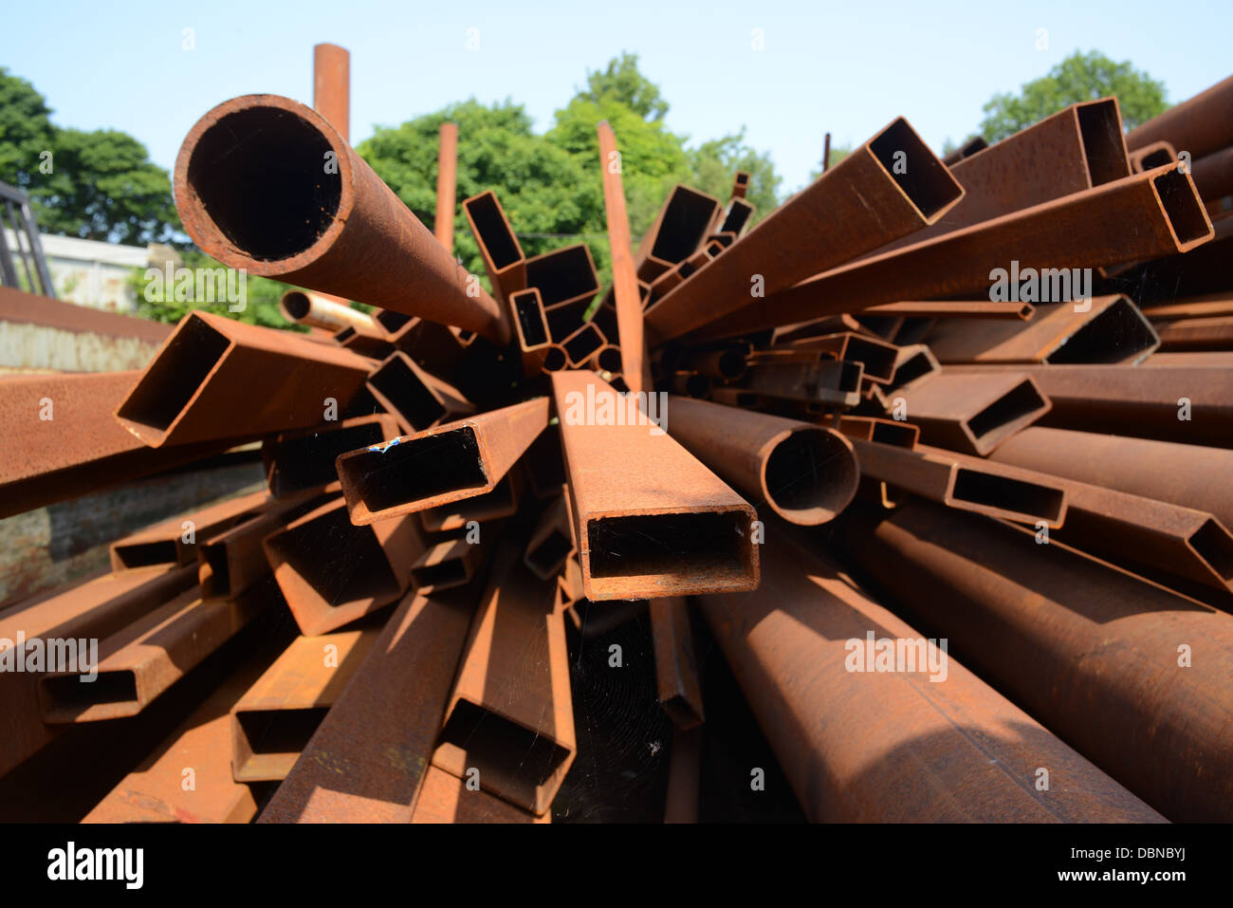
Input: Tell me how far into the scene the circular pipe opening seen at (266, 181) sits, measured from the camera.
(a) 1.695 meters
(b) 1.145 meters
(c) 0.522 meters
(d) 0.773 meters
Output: (d) 0.773 meters
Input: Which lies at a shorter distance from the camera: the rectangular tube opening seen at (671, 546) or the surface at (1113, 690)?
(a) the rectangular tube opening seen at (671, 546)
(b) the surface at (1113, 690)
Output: (a) the rectangular tube opening seen at (671, 546)
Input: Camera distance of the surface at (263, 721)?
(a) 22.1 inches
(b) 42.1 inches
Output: (b) 42.1 inches
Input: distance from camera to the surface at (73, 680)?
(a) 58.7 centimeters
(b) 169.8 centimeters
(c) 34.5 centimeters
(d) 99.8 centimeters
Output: (d) 99.8 centimeters
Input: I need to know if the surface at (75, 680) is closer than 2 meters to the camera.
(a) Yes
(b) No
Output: (a) Yes
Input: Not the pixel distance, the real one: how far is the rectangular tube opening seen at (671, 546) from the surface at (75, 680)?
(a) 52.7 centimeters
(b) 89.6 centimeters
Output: (b) 89.6 centimeters
